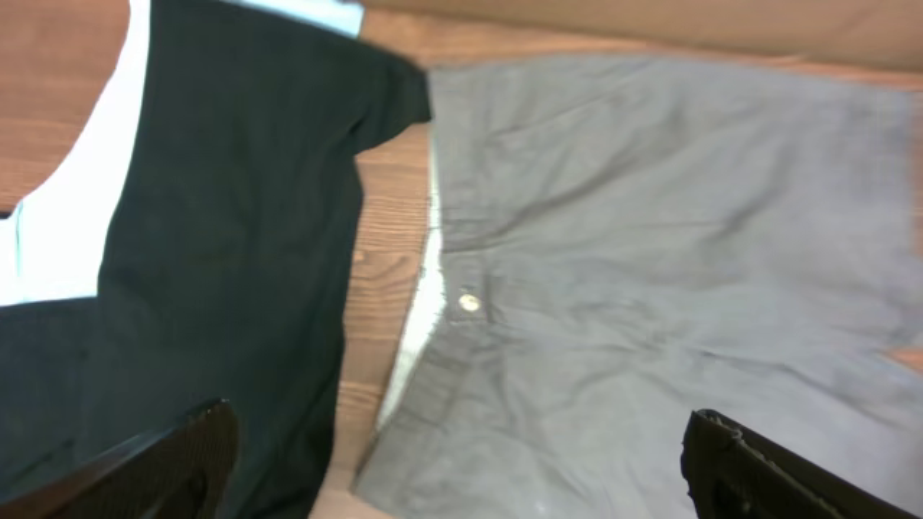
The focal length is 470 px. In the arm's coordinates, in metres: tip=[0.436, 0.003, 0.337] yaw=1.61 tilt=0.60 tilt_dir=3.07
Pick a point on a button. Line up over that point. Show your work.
Button: pixel (469, 302)
Where the gripper would land: (434, 349)
Offset right in the picture: about 0.033 m
Offset up in the picture: about 0.045 m
Picture right, in the arm's axes = (cos(yaw), sin(yaw)) = (cos(1.61), sin(1.61)) = (-0.039, 0.999)
Picture up, in the arm's axes = (-sin(yaw), cos(yaw)) = (-0.999, -0.039)
Move = offset right * picture right + offset up * picture up = 0.033 * (-0.039, 0.999) + 0.045 * (-0.999, -0.039) = (-0.046, 0.031) m
Goal = tip + move = (0.436, 0.003) + (-0.046, 0.031) = (0.390, 0.034) m
Length of the move = sqrt((-0.046)^2 + 0.031^2) = 0.055 m
Lined up before moving (within 0.02 m)? 0.055 >= 0.02, so no
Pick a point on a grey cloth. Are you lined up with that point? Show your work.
Grey cloth: pixel (678, 225)
Where the gripper would land: (434, 349)
Offset right in the picture: about 0.242 m
Offset up in the picture: about 0.124 m
Picture right, in the arm's axes = (cos(yaw), sin(yaw)) = (cos(1.61), sin(1.61)) = (-0.039, 0.999)
Picture up, in the arm's axes = (-sin(yaw), cos(yaw)) = (-0.999, -0.039)
Move = offset right * picture right + offset up * picture up = 0.242 * (-0.039, 0.999) + 0.124 * (-0.999, -0.039) = (-0.133, 0.237) m
Goal = tip + move = (0.436, 0.003) + (-0.133, 0.237) = (0.303, 0.240) m
Length of the move = sqrt((-0.133)^2 + 0.237^2) = 0.272 m
Lined up (within 0.02 m)? 0.272 >= 0.02, so no
